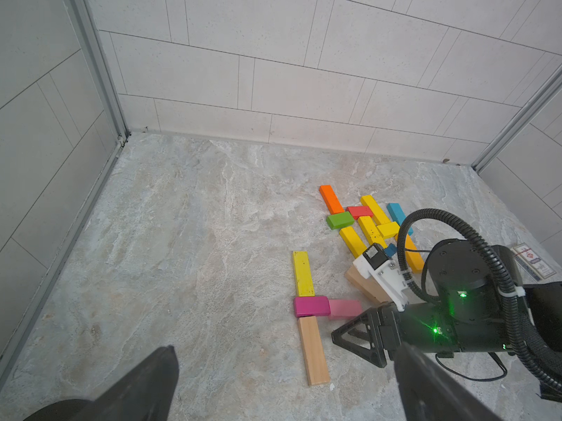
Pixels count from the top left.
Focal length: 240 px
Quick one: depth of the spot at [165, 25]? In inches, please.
20.0
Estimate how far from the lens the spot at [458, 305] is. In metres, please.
0.229
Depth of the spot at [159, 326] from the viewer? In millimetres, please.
340
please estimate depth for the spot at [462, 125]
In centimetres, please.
72.5
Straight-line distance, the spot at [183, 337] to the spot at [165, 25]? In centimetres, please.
56.3
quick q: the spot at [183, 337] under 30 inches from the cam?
Yes
